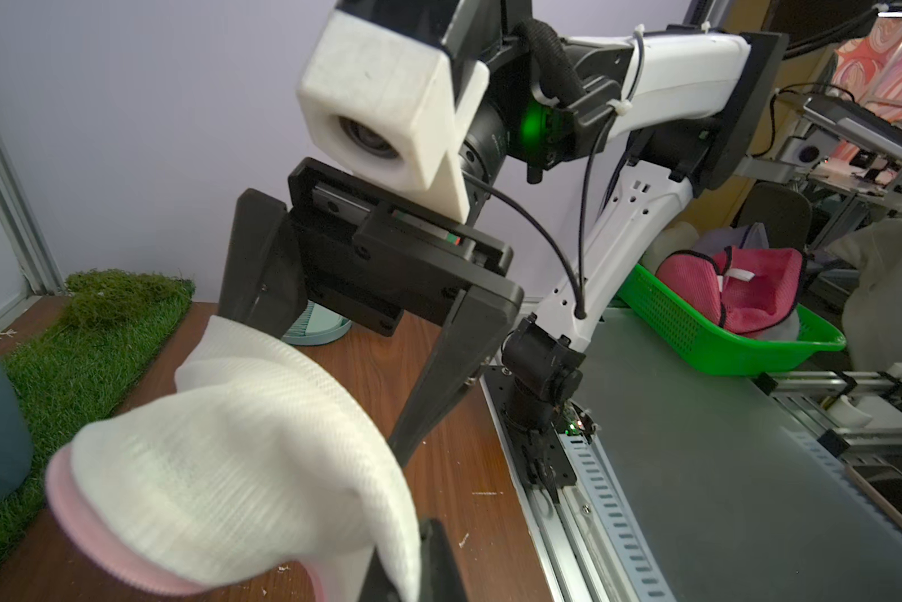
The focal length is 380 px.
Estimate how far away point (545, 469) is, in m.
0.463
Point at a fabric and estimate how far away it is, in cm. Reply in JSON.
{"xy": [297, 460], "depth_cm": 7.9}
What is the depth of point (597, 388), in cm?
60.5
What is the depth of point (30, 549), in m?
0.347
